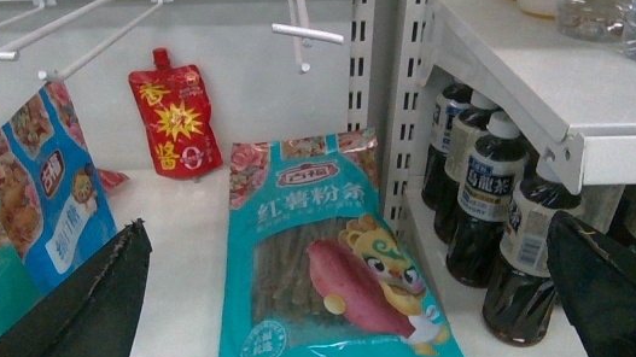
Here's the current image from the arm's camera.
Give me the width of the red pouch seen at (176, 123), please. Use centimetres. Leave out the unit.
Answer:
9.1
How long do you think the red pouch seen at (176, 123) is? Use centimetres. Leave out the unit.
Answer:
18.0
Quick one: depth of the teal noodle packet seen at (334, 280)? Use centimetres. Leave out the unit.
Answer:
44.1
